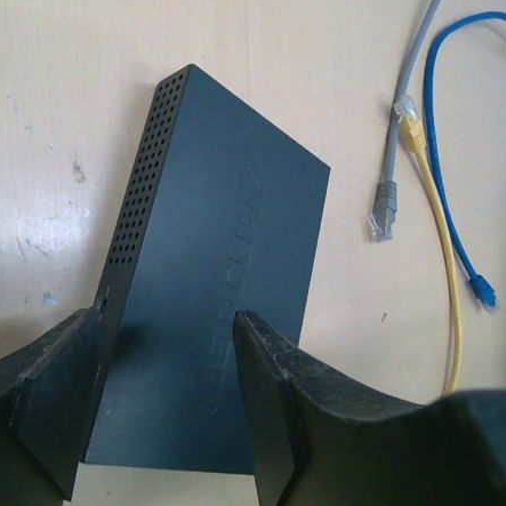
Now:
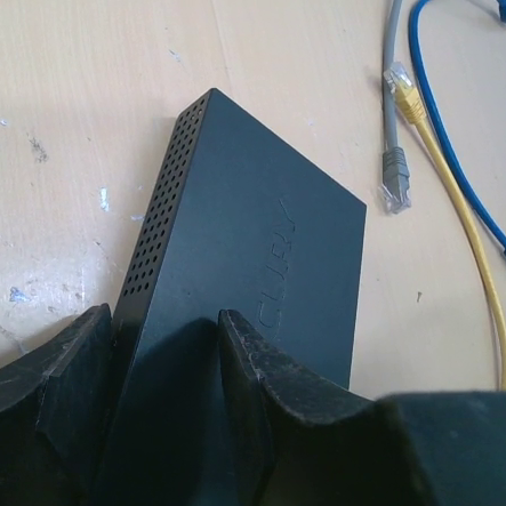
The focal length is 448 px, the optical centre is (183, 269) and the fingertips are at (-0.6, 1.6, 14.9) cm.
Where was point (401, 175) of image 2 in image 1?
[390, 209]
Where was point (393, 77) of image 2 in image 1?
[402, 109]
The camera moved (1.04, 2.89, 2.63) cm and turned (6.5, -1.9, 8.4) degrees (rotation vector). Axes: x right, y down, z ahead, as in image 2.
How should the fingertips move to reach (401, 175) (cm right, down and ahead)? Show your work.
In image 1: (390, 209)
Lens distortion: small
With the camera's turn undone = (390, 209) rotated by (-6.5, 1.9, -8.4) degrees = (398, 229)
Disparity in y = 229 - 175 = 54 px
Pixels from centre = 229 - 269 = -40 px
Depth = (focal length · move down - pixels from centre · move ahead) / disparity = (448 · 2.89 - (-40) · 2.63) / 54 = (1294.72 - (-105.2)) / 54 = 1399.92 / 54 = 25.9 cm
Right of the camera = (x - centre x) · depth / focal length = (401 - 183) · 25.9 / 448 = 12.6 cm
Down from the camera = (y - centre y) · depth / focal length = (175 - 269) · 25.9 / 448 = -5.4 cm
Offset = (right, down, depth) - fingertips = (12.6, -5.4, 25.9) - (-0.6, 1.6, 14.9) = (13.2, -7.0, 11.0) cm
Between the fingers? no
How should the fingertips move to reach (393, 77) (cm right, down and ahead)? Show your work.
In image 1: (402, 109)
Lens distortion: small
With the camera's turn undone = (402, 109) rotated by (-6.5, 1.9, -8.4) degrees = (390, 132)
Disparity in y = 132 - 77 = 55 px
Pixels from centre = 132 - 269 = -137 px
Depth = (focal length · move down - pixels from centre · move ahead) / disparity = (448 · 2.89 - (-137) · 2.63) / 55 = (1294.72 - (-360.31)) / 55 = 1655.03 / 55 = 30.1 cm
Right of the camera ≈ 14.2 cm
Down from the camera ≈ -13.0 cm
Offset = (right, down, depth) - fingertips = (14.2, -13.0, 30.1) - (-0.6, 1.6, 14.9) = (14.8, -14.6, 15.2) cm
Between the fingers? no
